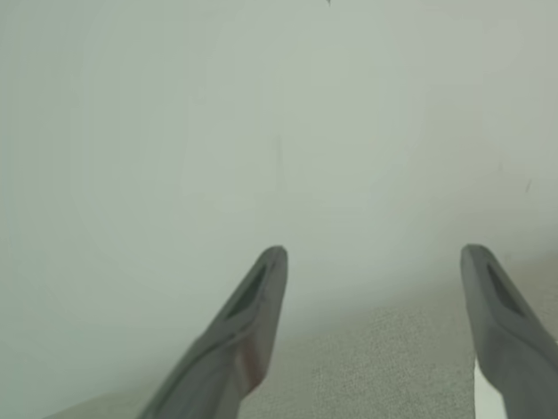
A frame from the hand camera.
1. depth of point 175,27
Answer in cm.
42.4 centimeters.
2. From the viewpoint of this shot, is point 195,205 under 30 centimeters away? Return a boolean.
False
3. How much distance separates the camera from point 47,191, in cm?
47.3 centimeters.
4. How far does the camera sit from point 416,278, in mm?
517 millimeters.
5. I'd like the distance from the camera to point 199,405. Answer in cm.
7.0 centimeters.
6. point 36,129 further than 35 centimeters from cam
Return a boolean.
True
